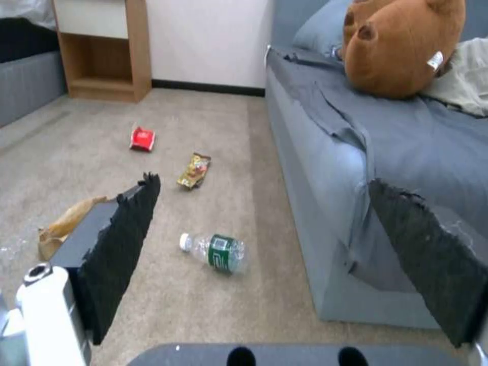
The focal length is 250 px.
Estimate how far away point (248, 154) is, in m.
1.104
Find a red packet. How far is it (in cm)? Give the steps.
Pixel: (143, 139)
Edges: (130, 136), (154, 141)
Span in pixels = √((154 − 130)² + (141 − 136)²) = 25 px
Actual span ≈ 9.8 cm
Depth = focal length × actual span / span in pixels = 250 × 9.8 / 25 = 98.0 cm
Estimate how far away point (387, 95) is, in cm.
63.5
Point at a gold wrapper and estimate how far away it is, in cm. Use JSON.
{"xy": [193, 170], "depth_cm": 94.3}
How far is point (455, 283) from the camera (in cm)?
7.7
